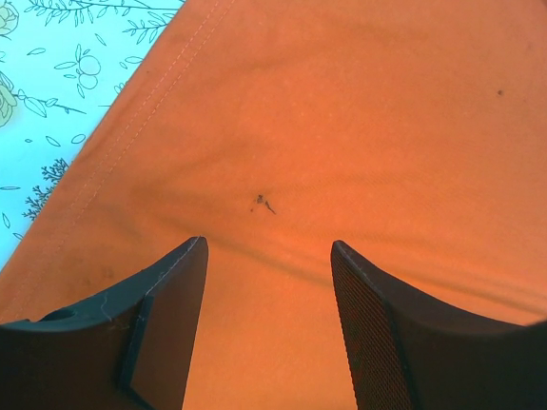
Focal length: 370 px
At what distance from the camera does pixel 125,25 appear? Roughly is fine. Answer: 0.19 m.
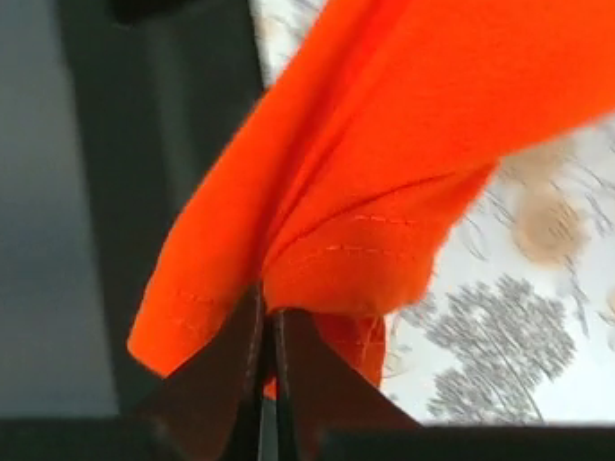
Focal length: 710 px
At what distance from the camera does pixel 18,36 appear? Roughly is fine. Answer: 0.42 m.
